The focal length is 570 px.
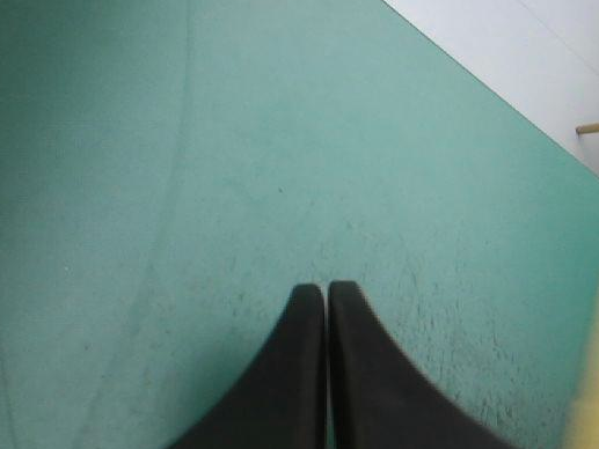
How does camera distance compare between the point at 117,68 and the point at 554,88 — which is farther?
the point at 554,88

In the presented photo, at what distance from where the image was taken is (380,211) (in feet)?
1.553

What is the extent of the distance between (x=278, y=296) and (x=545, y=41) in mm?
2143

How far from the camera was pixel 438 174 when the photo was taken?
1.738 feet

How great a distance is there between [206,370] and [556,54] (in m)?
2.239

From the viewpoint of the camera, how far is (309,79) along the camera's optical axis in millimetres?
462

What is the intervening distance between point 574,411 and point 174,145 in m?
0.453

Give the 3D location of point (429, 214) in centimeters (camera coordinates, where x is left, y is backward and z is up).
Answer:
(-11.6, -50.8, 0.9)

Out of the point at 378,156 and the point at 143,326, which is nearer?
the point at 143,326

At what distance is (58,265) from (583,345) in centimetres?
51.7

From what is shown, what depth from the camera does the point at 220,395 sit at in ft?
1.164

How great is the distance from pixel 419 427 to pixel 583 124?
7.932 ft

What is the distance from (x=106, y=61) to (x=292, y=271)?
0.185 metres

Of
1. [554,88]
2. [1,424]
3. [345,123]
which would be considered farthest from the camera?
[554,88]

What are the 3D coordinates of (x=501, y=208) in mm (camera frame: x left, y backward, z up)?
(-204, -575, 16)

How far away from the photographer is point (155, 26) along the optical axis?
1.274 feet

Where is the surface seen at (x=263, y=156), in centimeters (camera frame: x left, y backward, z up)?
(2.6, -41.5, 5.0)

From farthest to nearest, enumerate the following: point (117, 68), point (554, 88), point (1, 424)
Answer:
point (554, 88)
point (117, 68)
point (1, 424)

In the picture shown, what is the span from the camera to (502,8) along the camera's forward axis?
2026mm

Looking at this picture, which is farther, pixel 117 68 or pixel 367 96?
pixel 367 96

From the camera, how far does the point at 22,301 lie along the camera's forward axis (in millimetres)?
304

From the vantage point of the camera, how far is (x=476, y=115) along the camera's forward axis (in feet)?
1.948

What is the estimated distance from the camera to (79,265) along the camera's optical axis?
0.324 meters
